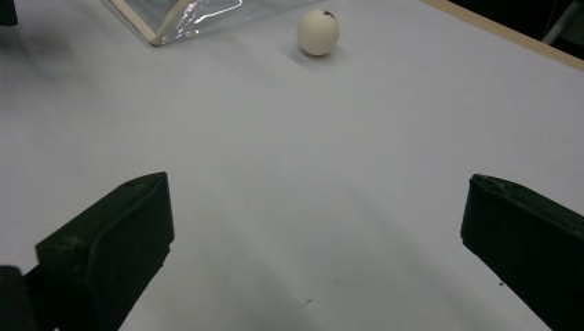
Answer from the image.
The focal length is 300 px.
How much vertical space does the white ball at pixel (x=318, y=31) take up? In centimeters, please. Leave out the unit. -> 3.8
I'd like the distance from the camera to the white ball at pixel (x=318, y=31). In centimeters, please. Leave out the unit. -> 26.4
